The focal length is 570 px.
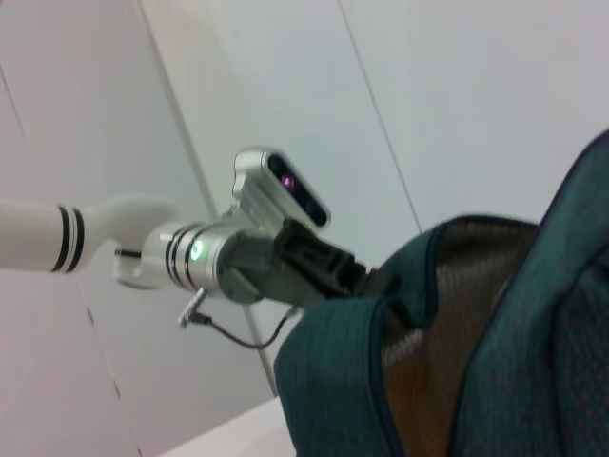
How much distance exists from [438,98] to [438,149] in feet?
0.208

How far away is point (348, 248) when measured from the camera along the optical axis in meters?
0.947

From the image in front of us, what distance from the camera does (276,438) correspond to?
0.698 meters

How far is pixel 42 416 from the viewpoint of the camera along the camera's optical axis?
1.220 m

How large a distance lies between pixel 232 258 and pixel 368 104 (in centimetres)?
43.7

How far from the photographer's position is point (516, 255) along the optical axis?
1.058 feet

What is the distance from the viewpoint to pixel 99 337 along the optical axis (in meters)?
1.285

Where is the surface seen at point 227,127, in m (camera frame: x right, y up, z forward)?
(-0.168, 0.209, 1.166)

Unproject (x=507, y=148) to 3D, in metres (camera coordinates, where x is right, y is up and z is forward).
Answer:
(0.212, 0.089, 0.626)

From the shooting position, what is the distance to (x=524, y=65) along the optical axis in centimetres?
57.7

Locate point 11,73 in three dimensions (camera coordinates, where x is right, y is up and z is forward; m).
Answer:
(-0.661, 0.347, 1.287)

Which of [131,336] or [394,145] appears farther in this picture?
[131,336]

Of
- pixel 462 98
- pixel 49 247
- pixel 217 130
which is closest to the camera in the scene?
pixel 49 247

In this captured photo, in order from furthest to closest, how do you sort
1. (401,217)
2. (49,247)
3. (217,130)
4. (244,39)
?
(217,130), (244,39), (401,217), (49,247)

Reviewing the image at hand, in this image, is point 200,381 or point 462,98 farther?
point 200,381

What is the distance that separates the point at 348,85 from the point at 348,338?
609mm

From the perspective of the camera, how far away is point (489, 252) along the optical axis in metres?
0.320

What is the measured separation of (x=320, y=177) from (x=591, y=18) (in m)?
0.501

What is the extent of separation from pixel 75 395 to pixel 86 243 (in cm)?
87.2

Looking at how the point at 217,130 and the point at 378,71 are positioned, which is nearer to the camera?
the point at 378,71

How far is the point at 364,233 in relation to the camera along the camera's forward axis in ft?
2.934

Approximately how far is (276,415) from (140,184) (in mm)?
762

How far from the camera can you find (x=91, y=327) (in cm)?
128.1
